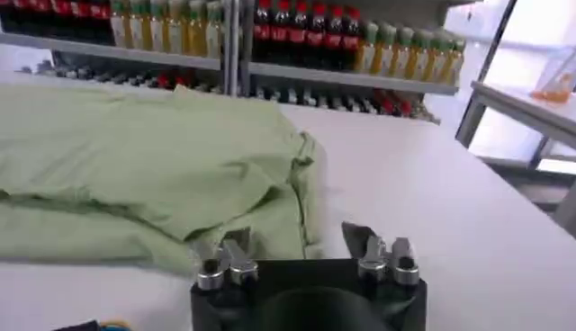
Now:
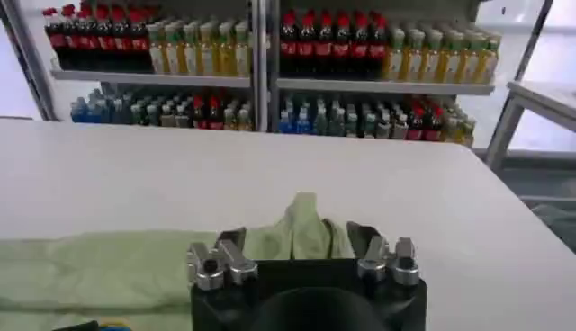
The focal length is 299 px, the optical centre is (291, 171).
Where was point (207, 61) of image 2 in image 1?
[175, 38]
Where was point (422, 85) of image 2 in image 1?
[392, 81]
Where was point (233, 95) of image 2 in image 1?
[201, 80]
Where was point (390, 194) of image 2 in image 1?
[362, 157]
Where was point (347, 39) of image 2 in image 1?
[321, 28]
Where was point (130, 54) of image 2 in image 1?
[87, 22]
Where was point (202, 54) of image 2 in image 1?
[169, 29]
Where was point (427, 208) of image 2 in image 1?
[400, 170]
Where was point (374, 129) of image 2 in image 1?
hidden
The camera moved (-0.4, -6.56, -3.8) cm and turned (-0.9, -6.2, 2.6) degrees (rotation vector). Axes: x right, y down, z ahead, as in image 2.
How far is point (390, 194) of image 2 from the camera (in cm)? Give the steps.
Same point in image 1: (362, 157)
Lens distortion: small
Corrected for the turn = (362, 157) rotated by (0.9, 6.2, -2.6) degrees = (396, 148)
Disparity in y = 148 - 194 = -46 px
Pixels from centre = 148 - 171 = -23 px
Depth = (focal length * move down - pixels from centre * move ahead) / disparity = (299 * (-6.56) - (-23) * (-3.8)) / (-46) = (-1961.44 - 87.4) / (-46) = -2048.84 / (-46) = 44.5 cm
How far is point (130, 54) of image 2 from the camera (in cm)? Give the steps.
Same point in image 1: (87, 22)
Lens distortion: small
Corrected for the turn = (87, 22) rotated by (0.9, 6.2, -2.6) degrees = (124, 34)
Disparity in y = 34 - 54 = -20 px
Pixels from centre = 34 - 171 = -137 px
Depth = (focal length * move down - pixels from centre * move ahead) / disparity = (299 * (-6.56) - (-137) * (-3.8)) / (-20) = (-1961.44 - 520.6) / (-20) = -2482.04 / (-20) = 124.1 cm
